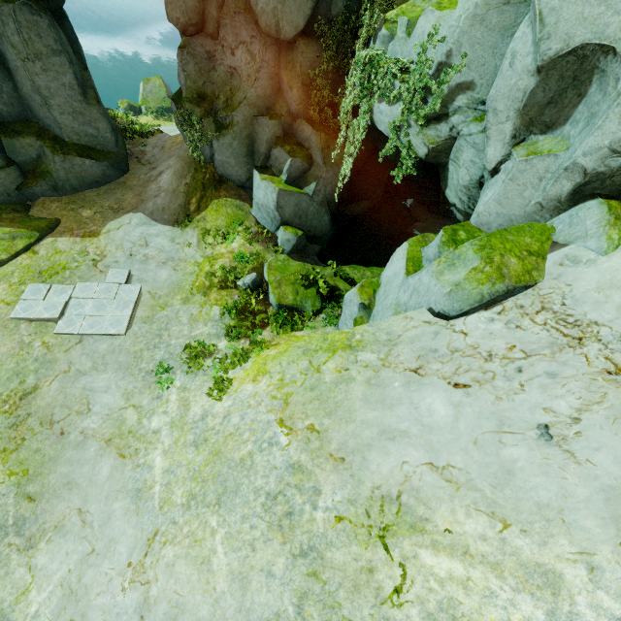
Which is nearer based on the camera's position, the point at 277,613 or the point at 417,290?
the point at 277,613

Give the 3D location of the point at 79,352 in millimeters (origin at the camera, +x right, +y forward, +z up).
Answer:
(-8251, 11070, -1505)

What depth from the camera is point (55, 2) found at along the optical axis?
42.4 feet

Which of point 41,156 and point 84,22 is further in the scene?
point 84,22

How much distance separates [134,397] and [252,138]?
11.3 m

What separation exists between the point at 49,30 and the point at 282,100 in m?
10.1

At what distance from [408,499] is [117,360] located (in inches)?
411

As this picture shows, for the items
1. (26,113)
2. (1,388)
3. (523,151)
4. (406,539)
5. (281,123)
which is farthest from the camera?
(26,113)

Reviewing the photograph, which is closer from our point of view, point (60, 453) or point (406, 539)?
point (406, 539)

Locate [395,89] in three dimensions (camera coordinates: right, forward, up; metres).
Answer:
(2.17, 7.95, 5.65)

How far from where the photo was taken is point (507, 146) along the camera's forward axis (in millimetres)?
6508

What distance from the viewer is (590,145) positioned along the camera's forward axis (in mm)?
5371

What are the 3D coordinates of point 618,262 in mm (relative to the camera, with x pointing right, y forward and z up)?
(5600, 5645, 873)

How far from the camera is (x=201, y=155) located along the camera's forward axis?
14.3 meters

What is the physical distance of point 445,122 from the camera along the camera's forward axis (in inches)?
297

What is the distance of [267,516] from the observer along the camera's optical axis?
6164 millimetres

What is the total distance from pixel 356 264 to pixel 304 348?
27.5 ft

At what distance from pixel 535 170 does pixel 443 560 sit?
731cm

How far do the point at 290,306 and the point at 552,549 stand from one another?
9728mm

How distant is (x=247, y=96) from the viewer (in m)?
12.8

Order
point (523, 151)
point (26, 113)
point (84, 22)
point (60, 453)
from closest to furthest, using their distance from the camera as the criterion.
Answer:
point (523, 151) < point (60, 453) < point (26, 113) < point (84, 22)

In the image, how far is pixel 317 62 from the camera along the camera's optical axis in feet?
38.3

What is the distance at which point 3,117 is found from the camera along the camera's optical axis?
1415 cm
